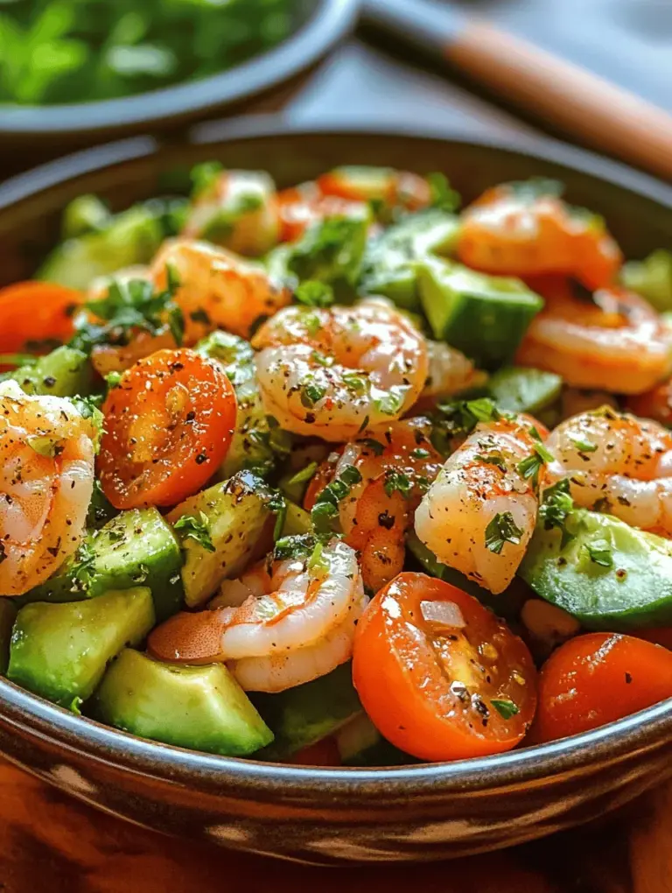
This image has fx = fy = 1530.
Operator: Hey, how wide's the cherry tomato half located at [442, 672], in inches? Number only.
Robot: 1.1
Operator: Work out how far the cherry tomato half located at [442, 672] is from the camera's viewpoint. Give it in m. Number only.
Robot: 0.274
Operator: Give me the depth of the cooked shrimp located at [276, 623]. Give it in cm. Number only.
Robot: 27.4
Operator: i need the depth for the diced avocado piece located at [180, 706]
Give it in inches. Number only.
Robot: 10.7
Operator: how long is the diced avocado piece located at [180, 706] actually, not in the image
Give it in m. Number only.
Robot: 0.031
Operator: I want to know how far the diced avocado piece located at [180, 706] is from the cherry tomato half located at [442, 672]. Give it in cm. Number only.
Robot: 4.7
